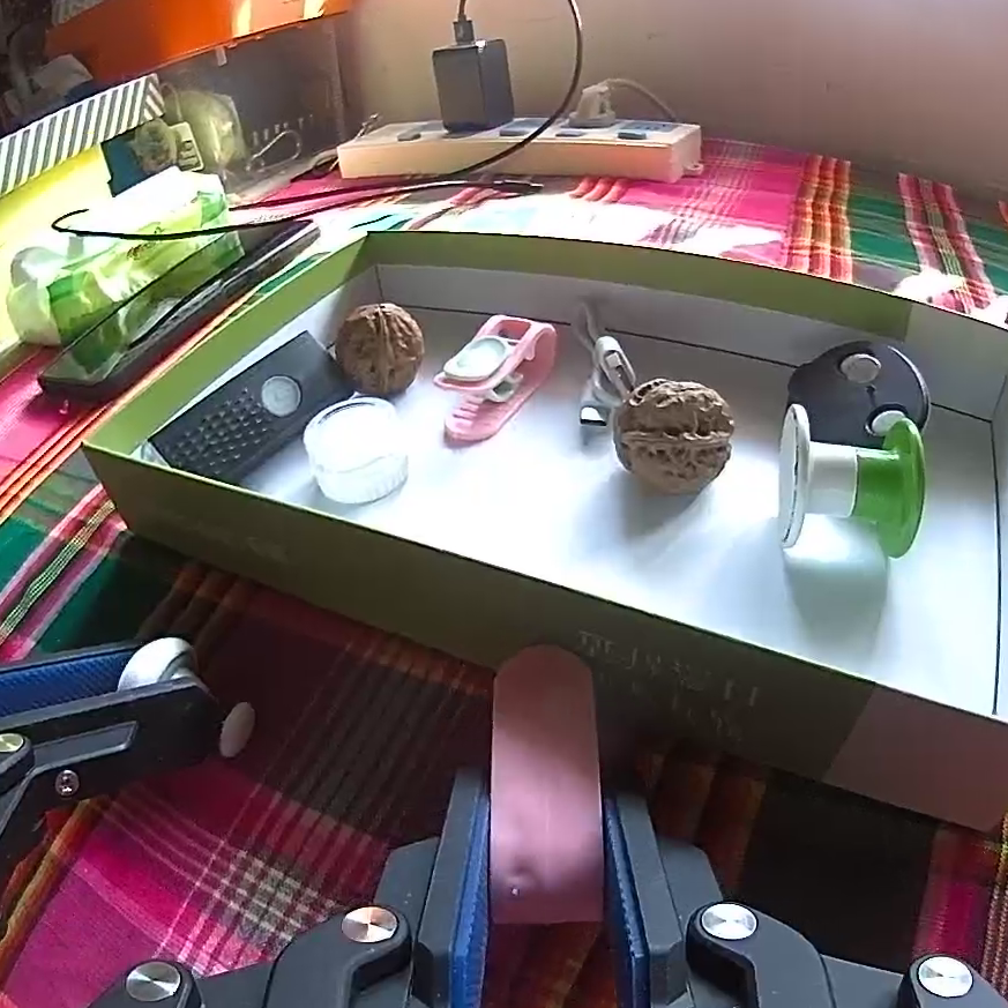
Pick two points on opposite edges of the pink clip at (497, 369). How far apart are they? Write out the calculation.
Real span ≈ 4.4 cm
Edge pixels: (444, 427), (542, 322)
Apparent span = √((542 − 444)² + (427 − 322)²) = 144 px
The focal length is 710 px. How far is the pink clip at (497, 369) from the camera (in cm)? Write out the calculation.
Depth = focal length × real span / apparent span = 710 × 4.4 / 144 = 21.7 cm
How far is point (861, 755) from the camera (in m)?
0.113
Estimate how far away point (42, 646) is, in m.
0.172
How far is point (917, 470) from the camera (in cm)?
13.7
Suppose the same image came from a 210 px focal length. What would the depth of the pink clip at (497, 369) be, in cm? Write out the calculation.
Depth = focal length × real span / apparent span = 210 × 4.4 / 144 = 6.4 cm
